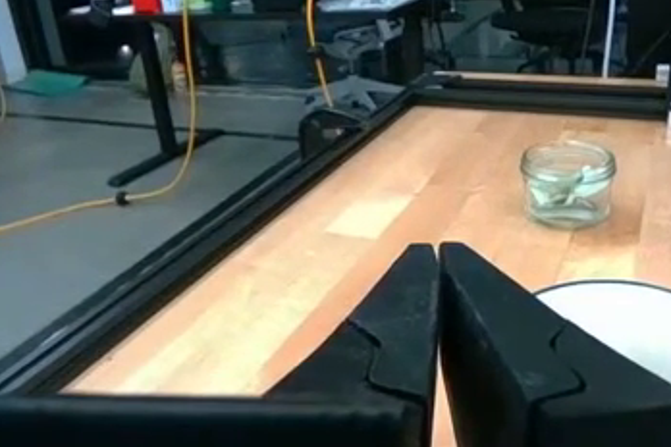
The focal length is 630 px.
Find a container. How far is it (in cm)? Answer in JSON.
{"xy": [567, 168], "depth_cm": 48.3}
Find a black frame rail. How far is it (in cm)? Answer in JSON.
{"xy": [37, 370], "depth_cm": 34.6}
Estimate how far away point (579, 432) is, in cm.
5.0
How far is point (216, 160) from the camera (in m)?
3.178
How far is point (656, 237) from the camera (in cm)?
46.1
